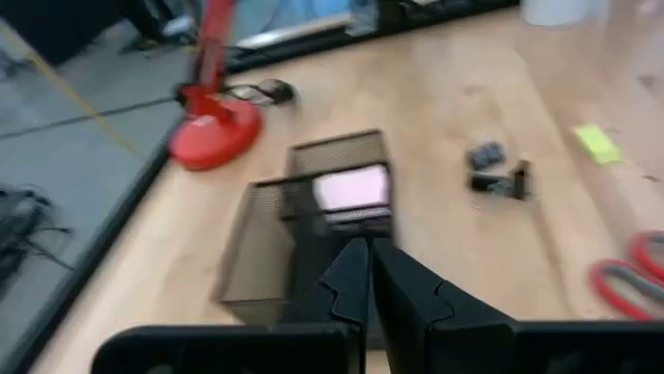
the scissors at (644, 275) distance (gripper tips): 0.231 meters
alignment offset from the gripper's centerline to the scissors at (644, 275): 0.197 meters to the right, 0.074 meters down
